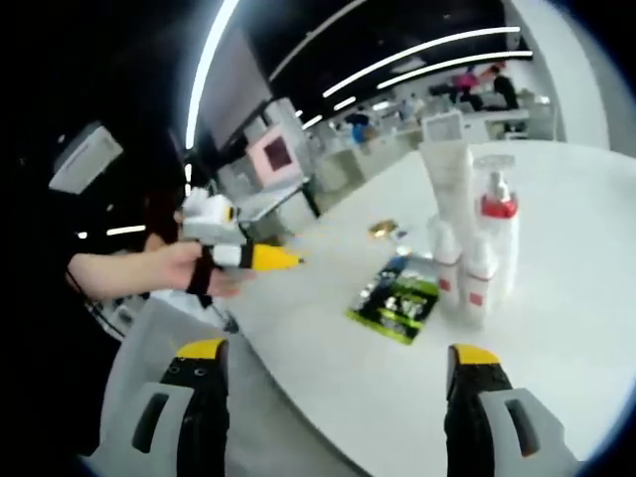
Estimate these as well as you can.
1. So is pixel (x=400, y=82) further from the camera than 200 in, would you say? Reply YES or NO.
NO
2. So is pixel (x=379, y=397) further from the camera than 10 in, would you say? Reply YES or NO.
NO
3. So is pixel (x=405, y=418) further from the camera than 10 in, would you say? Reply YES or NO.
NO
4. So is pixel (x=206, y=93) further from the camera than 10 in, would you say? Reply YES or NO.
YES
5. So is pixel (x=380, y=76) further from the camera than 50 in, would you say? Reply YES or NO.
YES
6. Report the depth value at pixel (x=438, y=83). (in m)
2.604
